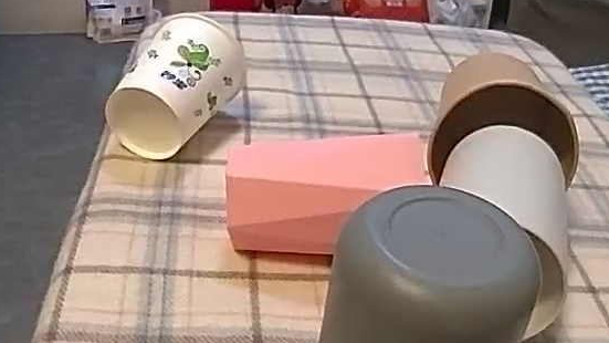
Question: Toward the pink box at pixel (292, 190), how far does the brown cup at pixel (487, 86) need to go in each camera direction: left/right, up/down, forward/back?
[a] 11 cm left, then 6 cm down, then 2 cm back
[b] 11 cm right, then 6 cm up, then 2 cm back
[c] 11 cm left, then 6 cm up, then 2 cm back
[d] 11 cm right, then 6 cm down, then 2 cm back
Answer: a

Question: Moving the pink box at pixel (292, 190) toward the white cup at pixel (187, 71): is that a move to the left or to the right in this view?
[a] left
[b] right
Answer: a

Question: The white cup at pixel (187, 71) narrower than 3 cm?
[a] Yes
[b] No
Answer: b

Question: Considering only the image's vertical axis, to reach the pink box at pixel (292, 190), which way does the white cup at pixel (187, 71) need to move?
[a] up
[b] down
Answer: b

